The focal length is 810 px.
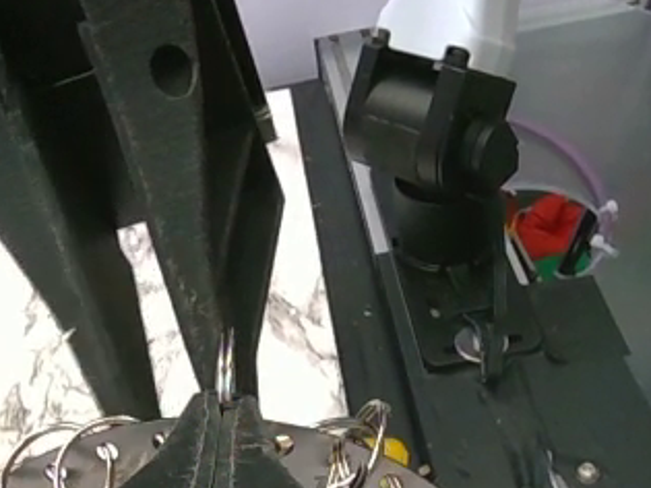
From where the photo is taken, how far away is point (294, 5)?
2.425 ft

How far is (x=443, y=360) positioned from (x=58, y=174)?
1.118 ft

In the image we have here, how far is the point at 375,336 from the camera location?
1.659 ft

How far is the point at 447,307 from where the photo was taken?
0.50 m

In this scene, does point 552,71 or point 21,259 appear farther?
point 552,71

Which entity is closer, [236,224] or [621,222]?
[236,224]

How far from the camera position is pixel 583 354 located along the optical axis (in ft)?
1.54

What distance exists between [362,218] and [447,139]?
16.9 cm

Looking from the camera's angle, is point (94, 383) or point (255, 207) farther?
point (255, 207)

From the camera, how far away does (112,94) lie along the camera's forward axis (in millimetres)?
146

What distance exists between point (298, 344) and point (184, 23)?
37.3cm

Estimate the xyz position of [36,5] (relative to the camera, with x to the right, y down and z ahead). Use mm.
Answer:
(-57, -47, 158)

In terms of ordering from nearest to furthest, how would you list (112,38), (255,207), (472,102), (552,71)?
(112,38), (255,207), (472,102), (552,71)

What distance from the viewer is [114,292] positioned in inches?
7.06

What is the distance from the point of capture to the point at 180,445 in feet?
0.37

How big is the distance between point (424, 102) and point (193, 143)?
29.8 centimetres

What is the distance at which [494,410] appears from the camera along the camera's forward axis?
1.476ft

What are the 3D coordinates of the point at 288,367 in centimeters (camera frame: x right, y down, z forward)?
(-2.3, 7.5, 49.1)

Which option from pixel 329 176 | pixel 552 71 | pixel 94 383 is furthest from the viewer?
pixel 552 71

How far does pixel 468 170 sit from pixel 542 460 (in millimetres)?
157

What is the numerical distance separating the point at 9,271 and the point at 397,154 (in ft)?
1.03

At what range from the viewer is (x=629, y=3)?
75.3 cm

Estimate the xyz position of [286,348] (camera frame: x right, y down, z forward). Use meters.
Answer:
(-0.025, 0.065, 0.501)
